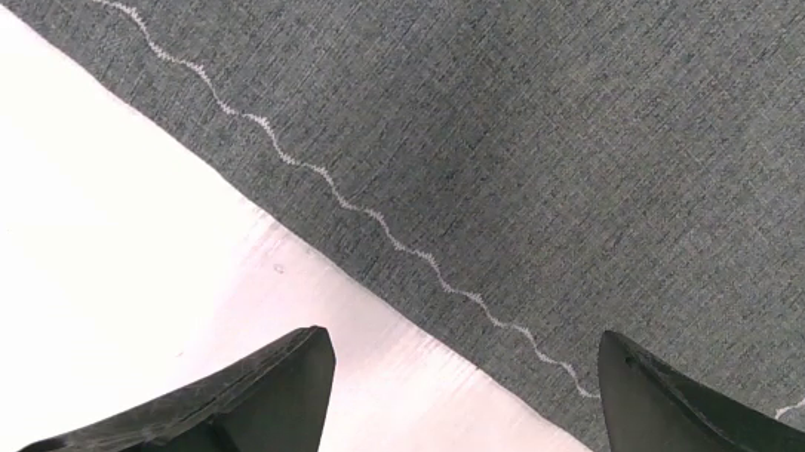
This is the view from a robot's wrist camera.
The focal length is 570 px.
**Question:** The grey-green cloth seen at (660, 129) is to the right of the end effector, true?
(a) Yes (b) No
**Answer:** a

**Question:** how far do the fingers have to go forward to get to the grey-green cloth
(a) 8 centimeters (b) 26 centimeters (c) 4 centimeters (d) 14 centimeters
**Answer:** a

